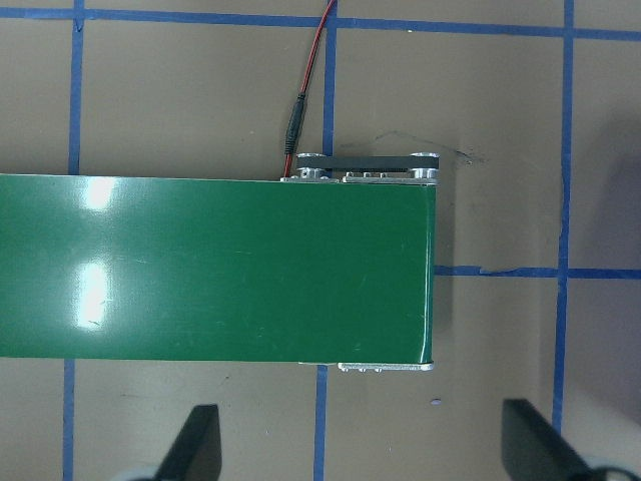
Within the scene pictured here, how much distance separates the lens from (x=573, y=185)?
458mm

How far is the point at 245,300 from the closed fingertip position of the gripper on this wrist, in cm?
23.6

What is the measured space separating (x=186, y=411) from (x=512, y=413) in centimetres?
38.3

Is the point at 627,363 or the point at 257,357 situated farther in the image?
the point at 627,363

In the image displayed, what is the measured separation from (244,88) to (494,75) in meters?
0.243

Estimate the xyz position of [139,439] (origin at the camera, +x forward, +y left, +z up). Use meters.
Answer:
(0.448, 0.181, -0.196)

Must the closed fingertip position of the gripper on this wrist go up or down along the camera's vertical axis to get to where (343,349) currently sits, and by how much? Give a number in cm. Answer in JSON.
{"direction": "down", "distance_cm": 3.3}

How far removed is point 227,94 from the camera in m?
0.443

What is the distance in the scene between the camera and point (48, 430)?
1.459 feet

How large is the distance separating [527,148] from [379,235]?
0.623ft

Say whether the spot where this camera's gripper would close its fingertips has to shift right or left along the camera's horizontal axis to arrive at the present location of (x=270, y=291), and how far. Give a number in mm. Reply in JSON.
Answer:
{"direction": "left", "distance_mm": 57}

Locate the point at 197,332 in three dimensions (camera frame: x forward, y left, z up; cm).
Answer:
(38.1, 10.6, -7.8)

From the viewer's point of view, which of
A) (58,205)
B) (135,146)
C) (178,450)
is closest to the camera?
(178,450)

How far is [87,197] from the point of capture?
14.80 inches

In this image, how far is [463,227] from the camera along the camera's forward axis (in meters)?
0.455

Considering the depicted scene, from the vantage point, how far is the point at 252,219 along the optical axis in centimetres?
38.1

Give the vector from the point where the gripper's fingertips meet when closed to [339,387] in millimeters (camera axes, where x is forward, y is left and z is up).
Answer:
(293, -1, -87)

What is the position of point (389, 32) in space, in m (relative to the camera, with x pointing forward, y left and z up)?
(0.448, -0.061, 0.199)

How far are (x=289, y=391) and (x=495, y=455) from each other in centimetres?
21.5

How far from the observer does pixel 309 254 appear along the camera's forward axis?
0.383 meters

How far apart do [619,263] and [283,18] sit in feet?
1.341

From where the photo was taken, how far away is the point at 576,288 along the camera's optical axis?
460mm

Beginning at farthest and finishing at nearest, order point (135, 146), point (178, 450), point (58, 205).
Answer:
point (135, 146) → point (58, 205) → point (178, 450)

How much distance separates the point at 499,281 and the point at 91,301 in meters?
0.371

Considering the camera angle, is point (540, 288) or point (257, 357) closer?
point (257, 357)

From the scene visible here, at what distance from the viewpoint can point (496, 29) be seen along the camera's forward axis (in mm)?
452

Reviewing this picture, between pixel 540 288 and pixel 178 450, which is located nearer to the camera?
pixel 178 450
